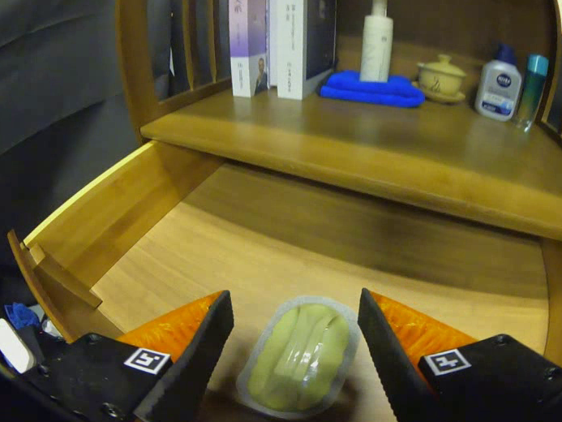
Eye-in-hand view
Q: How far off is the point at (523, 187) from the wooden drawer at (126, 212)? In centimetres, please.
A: 38.7 cm
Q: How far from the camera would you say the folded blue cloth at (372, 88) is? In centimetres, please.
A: 29.0 cm
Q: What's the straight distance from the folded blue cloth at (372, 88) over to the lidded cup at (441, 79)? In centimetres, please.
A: 11.4 cm
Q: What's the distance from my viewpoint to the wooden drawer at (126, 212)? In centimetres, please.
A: 26.0 cm
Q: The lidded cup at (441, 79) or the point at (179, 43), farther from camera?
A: the point at (179, 43)
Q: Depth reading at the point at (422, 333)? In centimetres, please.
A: 9.0 cm
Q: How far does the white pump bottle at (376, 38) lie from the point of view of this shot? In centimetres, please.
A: 27.8 cm
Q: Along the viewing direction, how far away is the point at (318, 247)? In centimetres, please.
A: 26.7 cm
